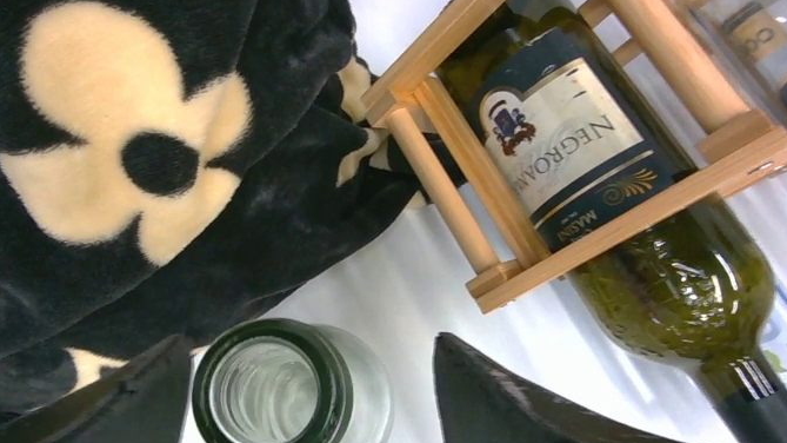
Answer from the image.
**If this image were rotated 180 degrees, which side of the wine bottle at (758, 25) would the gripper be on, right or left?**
Right.

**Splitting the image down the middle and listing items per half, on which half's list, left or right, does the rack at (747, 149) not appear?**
Left.

